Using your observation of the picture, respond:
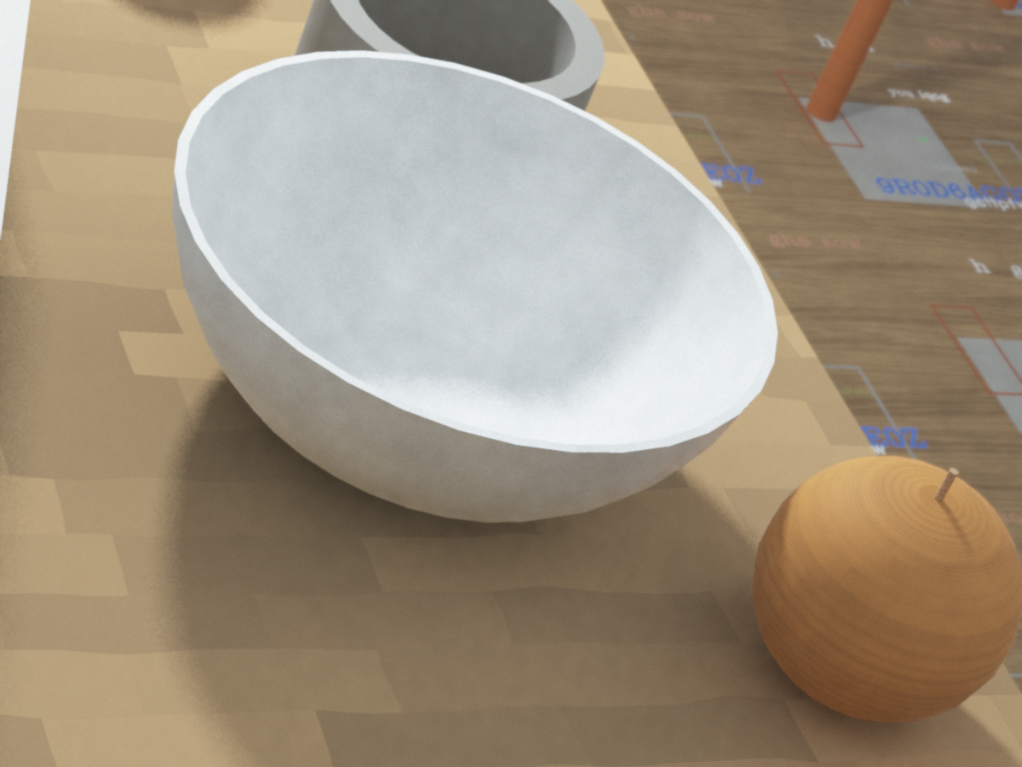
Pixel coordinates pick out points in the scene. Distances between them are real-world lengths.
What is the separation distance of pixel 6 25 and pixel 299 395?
120mm

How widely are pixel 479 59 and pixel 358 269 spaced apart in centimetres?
14.2

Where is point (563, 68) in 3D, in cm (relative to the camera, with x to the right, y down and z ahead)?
(1.7, -10.4, 93.3)

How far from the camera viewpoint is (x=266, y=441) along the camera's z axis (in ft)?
2.601

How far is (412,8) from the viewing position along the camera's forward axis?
95.7cm

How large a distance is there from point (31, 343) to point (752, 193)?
1.541m

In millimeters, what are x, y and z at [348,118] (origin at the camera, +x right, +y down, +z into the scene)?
(-49, -80, 847)

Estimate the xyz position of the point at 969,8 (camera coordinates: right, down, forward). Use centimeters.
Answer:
(43.7, -35.7, 268.7)

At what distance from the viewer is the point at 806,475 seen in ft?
2.845

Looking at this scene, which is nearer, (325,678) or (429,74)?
(325,678)

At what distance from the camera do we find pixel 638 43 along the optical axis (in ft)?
7.935

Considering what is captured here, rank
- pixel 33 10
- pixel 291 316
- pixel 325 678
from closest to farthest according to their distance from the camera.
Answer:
pixel 325 678
pixel 291 316
pixel 33 10

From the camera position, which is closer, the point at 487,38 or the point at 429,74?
the point at 429,74

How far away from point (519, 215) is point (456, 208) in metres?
0.019

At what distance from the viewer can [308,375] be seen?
0.722m

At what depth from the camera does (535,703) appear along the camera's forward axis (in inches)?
29.39

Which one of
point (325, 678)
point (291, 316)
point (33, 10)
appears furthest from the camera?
point (33, 10)

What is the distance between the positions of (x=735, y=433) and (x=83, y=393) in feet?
0.685

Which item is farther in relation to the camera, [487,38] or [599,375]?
[487,38]

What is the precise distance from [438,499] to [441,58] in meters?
0.265

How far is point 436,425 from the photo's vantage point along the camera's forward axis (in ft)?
2.351

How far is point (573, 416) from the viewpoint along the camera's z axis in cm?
83.7

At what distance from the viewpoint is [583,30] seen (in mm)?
934
